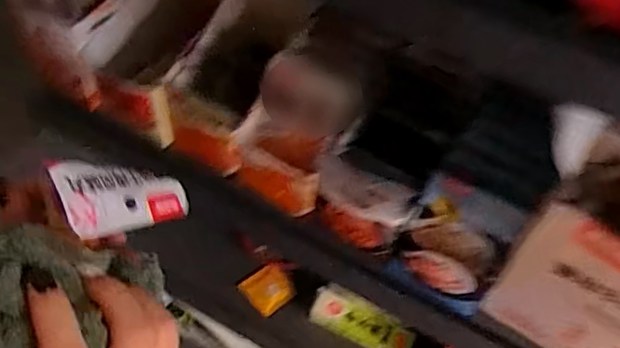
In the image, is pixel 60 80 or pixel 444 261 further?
pixel 60 80

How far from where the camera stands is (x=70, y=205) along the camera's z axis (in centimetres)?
26.3

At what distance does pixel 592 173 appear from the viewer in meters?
0.49

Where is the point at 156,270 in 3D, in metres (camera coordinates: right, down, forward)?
(-0.085, 0.054, 0.317)

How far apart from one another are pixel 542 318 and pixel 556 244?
9.4cm

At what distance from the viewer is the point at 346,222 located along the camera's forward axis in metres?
0.53

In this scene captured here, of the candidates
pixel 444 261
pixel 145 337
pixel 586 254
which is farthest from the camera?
pixel 444 261

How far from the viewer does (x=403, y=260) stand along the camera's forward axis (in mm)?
518

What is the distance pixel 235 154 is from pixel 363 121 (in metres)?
0.13

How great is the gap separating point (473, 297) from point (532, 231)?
9.7 cm

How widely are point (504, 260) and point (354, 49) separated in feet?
0.80

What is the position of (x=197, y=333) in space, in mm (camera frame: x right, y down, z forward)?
(-192, 273, 974)

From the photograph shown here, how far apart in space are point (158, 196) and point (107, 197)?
34 mm

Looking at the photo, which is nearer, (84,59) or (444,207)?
(444,207)

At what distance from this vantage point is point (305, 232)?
0.57 metres

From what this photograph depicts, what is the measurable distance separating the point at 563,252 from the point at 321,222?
0.22 m

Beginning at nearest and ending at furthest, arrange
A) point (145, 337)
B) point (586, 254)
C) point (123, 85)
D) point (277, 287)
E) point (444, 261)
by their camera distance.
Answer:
point (145, 337) → point (586, 254) → point (444, 261) → point (123, 85) → point (277, 287)

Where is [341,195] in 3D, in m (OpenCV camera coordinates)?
(0.028, 0.019, 0.507)

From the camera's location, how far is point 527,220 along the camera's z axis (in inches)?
17.42

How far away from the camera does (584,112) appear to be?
0.38m

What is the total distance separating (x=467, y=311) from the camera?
519 millimetres

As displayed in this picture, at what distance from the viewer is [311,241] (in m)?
0.57

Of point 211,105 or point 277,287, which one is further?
point 277,287
